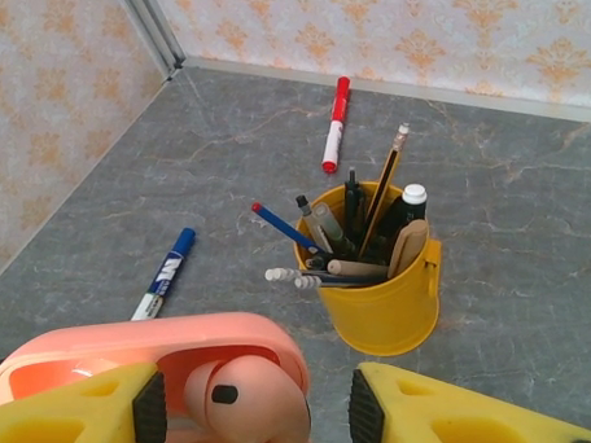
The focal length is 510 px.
dist the spot at pixel (48, 14) to the spot at pixel (454, 88) in inches? Tell me briefly.
=> approx 21.1 in
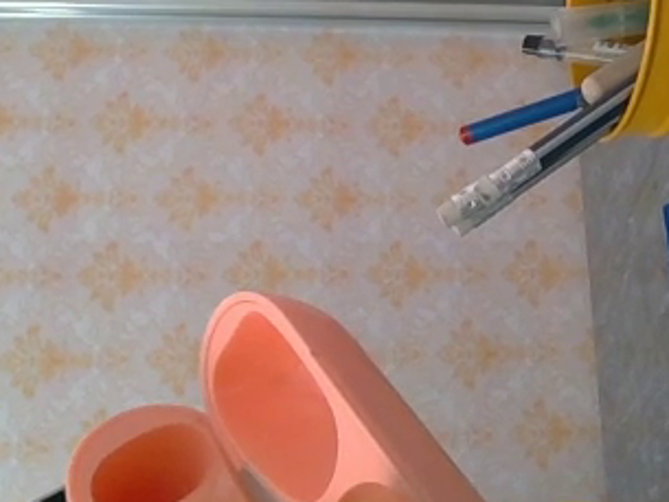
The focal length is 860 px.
dist the spot at pixel (295, 141) to the spot at pixel (395, 369) in inches? Tell me briefly.
=> approx 9.0 in
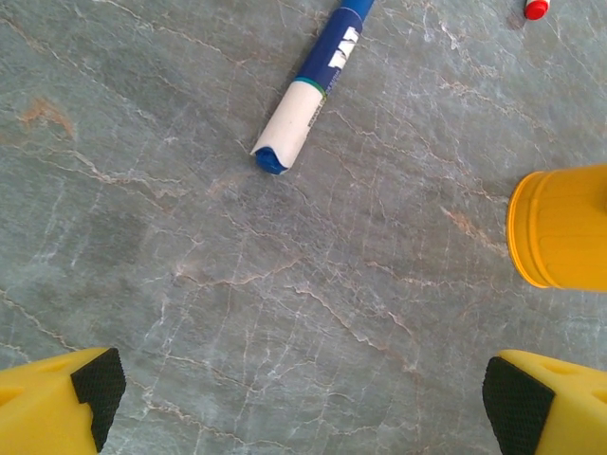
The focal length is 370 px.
dist the spot at pixel (291, 181) to the spot at pixel (554, 184) in inches? Tell me briefly.
=> approx 7.6 in
